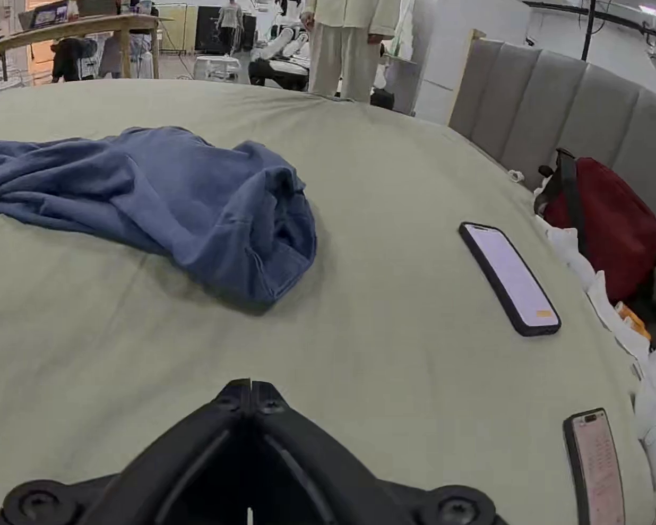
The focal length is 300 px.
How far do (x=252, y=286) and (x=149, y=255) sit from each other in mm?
86

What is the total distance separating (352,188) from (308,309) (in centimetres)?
20.4

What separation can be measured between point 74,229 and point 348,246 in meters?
0.241

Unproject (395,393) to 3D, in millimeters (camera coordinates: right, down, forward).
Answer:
(44, 79, 174)

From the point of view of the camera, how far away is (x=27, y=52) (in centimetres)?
298.0

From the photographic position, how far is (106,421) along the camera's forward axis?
4.21 inches

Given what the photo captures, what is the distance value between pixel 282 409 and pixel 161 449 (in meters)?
0.039

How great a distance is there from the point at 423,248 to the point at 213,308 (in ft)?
0.708

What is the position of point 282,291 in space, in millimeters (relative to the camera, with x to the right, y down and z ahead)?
(-30, 20, 201)

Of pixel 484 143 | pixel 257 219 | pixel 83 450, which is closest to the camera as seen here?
pixel 83 450

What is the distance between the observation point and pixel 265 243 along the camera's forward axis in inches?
7.79

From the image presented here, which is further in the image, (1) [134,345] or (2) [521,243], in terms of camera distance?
(2) [521,243]

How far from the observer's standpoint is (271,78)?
9.713ft

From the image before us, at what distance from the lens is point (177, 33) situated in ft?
16.874

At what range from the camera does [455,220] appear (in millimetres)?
379

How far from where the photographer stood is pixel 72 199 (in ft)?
0.628

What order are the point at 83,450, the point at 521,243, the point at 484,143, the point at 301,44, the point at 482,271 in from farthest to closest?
the point at 301,44, the point at 484,143, the point at 521,243, the point at 482,271, the point at 83,450

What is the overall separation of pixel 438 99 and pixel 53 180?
3.134 m

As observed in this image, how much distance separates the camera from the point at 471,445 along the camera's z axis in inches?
6.23

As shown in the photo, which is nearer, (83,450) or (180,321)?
(83,450)

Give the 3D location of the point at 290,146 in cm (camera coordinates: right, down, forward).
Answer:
(-5.2, -17.5, 43.0)

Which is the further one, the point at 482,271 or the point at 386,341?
the point at 482,271

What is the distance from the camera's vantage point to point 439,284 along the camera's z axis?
0.879 feet
